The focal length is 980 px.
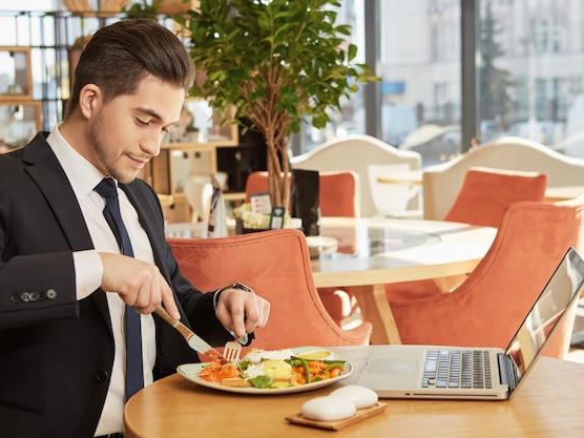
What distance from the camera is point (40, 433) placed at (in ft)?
5.70

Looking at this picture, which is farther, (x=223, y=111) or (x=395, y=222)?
(x=395, y=222)

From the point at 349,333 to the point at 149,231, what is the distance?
1.09 m

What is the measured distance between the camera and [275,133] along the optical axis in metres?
3.79

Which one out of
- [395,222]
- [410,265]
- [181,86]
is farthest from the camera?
[395,222]

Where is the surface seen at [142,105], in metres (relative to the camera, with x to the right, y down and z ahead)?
(-0.28, -0.21, 1.81)

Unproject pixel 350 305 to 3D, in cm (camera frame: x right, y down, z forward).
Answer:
(26, 38, 435)

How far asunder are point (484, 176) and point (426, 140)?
3580 mm

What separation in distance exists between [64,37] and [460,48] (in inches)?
123

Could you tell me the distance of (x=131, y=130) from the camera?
1814 millimetres

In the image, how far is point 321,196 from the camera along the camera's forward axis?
520 cm

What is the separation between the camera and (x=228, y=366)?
1645 mm

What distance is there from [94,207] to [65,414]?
40cm

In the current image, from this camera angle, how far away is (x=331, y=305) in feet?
13.9

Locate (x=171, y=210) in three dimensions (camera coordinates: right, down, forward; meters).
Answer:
(-0.93, -0.06, 7.53)

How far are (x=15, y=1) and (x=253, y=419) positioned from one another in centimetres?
843

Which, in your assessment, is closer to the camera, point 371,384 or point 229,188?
point 371,384

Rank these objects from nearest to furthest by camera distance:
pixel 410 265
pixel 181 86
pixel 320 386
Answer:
pixel 320 386 → pixel 181 86 → pixel 410 265

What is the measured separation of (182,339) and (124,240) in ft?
0.78

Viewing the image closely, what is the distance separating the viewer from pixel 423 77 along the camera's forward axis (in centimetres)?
837

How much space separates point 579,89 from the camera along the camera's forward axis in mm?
6998

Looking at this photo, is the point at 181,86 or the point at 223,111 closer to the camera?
the point at 181,86

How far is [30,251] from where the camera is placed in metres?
1.75
